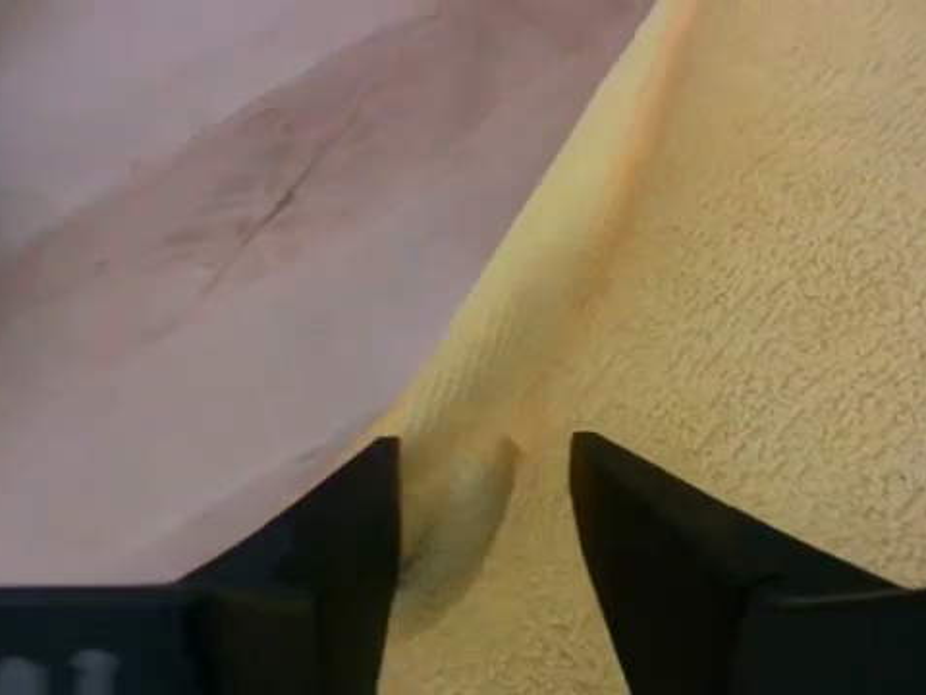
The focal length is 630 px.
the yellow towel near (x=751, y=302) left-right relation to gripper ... right
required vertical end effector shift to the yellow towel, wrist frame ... up by 1.9 cm
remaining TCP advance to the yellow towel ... 3.9 cm
